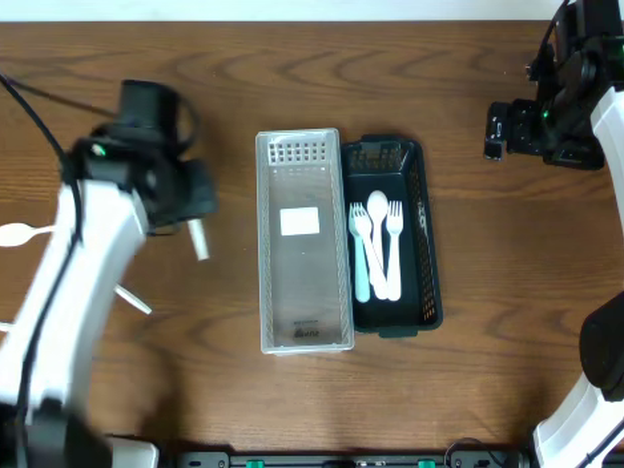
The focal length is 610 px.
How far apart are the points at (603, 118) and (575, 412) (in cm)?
28.5
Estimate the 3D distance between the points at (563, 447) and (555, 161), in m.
0.32
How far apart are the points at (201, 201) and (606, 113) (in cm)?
42.7
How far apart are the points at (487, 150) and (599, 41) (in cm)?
20.8
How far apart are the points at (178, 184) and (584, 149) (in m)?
0.47
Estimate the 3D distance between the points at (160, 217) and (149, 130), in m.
0.15
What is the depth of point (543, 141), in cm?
69.1
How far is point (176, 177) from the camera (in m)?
0.65
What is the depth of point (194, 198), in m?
0.71
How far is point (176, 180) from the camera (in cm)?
65.0
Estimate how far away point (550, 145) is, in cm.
68.9
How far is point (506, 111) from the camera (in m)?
0.73
